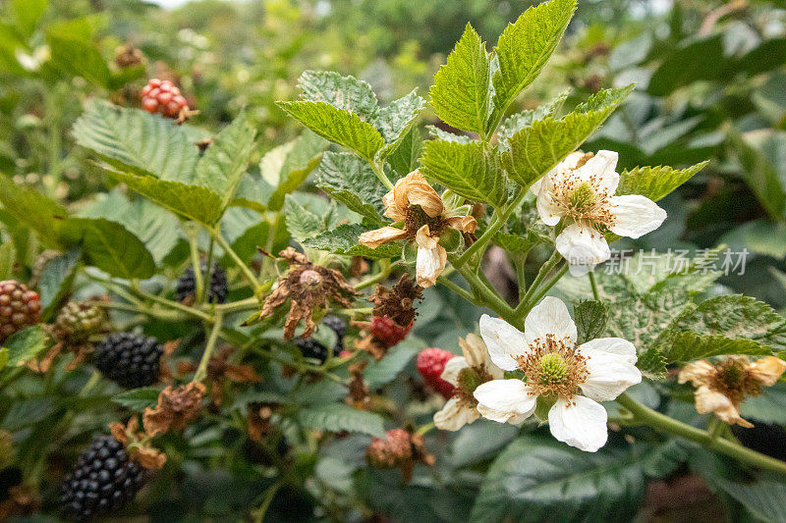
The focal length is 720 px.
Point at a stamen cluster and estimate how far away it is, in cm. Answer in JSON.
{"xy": [553, 367], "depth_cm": 17.1}
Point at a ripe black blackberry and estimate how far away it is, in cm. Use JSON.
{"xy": [100, 481], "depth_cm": 23.4}
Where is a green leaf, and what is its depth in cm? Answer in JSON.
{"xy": [557, 137], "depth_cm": 14.7}
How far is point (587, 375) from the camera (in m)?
0.169
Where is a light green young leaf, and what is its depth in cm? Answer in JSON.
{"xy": [138, 141], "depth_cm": 24.8}
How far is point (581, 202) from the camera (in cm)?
16.6
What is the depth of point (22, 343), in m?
0.218
